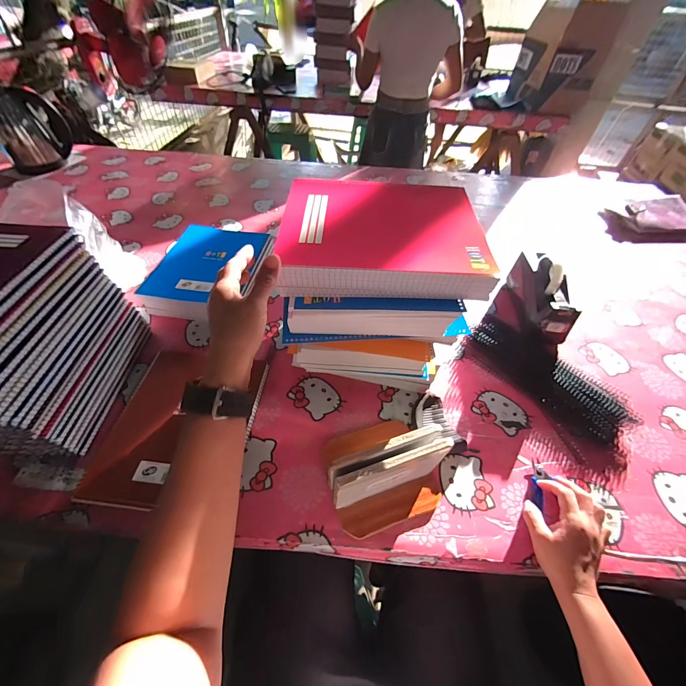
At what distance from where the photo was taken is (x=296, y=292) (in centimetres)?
35.6

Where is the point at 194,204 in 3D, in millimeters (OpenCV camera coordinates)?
(-449, -418, 921)

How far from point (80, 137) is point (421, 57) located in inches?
61.12

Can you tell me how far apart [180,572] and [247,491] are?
21.5cm

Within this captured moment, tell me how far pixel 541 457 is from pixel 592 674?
239mm

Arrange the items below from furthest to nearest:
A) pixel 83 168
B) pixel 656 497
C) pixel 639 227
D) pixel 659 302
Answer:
pixel 83 168, pixel 639 227, pixel 659 302, pixel 656 497

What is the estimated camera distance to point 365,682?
1.196 ft

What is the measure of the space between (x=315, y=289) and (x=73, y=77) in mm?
1860

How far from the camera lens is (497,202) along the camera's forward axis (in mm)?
1068

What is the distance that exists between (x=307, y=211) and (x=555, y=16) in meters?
1.997

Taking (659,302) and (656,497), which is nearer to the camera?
(656,497)

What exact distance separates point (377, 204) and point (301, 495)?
16.56 inches

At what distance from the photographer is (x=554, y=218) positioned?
41.72 inches

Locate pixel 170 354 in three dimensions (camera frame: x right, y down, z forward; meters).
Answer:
(-0.313, 0.022, 0.554)

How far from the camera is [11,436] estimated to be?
361mm

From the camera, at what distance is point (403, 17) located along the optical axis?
126.2 cm

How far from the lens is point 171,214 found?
2.874ft

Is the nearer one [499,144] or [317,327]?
[317,327]

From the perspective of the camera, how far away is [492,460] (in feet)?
1.556

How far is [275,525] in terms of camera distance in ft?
1.364

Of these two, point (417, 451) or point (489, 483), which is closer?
point (417, 451)

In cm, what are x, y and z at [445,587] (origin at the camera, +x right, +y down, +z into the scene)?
(15.3, 36.3, 45.5)

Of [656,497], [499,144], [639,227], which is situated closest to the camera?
[656,497]
